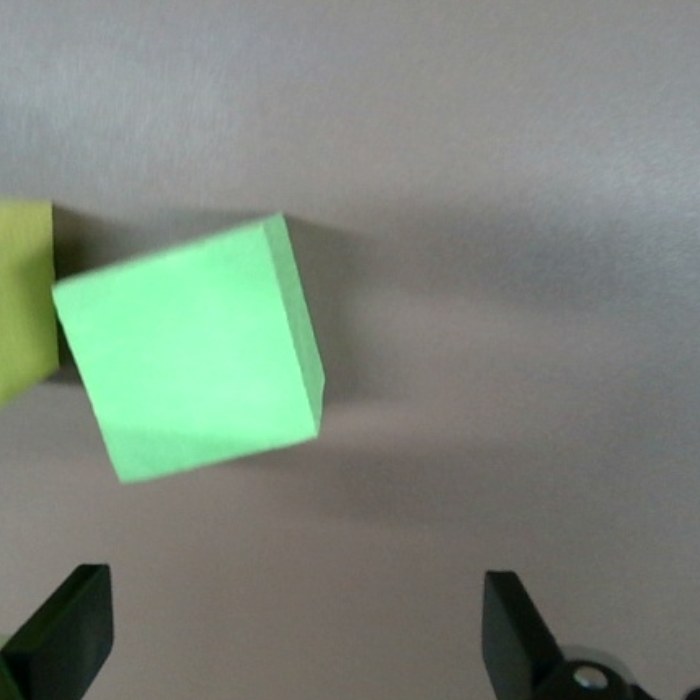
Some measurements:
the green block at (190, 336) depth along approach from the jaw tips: 12 millimetres
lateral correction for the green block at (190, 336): left
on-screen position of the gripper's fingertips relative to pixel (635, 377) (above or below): below
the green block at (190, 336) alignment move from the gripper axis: left by 30 millimetres, up by 69 millimetres
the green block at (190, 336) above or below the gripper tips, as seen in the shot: above
